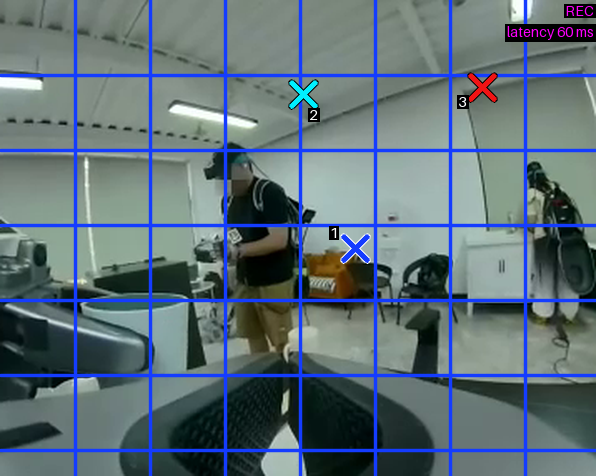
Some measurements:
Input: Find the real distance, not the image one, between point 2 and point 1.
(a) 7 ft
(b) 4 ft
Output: (a)
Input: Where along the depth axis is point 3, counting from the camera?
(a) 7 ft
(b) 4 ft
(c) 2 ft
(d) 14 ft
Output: (a)
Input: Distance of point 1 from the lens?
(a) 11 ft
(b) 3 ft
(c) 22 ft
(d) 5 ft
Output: (a)
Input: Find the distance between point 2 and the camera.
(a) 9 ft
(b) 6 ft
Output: (a)
